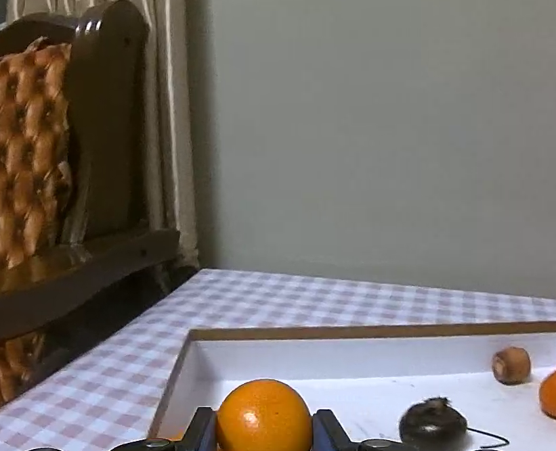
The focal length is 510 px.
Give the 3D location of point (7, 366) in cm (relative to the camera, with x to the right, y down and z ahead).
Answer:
(-36.0, 17.7, 58.7)

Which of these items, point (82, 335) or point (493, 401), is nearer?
point (493, 401)

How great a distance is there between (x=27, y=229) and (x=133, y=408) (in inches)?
13.55

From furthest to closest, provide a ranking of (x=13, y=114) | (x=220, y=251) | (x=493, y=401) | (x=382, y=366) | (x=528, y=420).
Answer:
(x=220, y=251) > (x=13, y=114) > (x=382, y=366) > (x=493, y=401) > (x=528, y=420)

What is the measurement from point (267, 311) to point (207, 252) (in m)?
0.25

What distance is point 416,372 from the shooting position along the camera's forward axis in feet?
1.29

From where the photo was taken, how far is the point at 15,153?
0.62 meters

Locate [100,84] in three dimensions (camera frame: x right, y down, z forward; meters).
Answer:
(-0.227, -0.189, 0.617)

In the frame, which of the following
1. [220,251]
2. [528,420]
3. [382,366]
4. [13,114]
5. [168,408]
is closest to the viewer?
[168,408]

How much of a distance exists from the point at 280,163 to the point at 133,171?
0.21m

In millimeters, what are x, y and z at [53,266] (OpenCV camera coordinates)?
(-244, 39, 512)

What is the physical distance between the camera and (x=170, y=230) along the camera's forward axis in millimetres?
691

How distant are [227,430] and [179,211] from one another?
60.4cm

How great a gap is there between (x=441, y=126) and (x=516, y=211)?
0.15m

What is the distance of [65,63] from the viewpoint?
2.005ft

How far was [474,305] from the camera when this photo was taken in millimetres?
557

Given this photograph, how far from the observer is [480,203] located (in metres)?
0.63

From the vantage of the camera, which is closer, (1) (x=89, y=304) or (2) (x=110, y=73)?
(1) (x=89, y=304)

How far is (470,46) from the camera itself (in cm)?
59.8

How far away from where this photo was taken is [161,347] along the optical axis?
46.1cm

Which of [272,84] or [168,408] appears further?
[272,84]

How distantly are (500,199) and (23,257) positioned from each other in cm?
61.6

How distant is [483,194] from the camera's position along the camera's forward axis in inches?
24.63
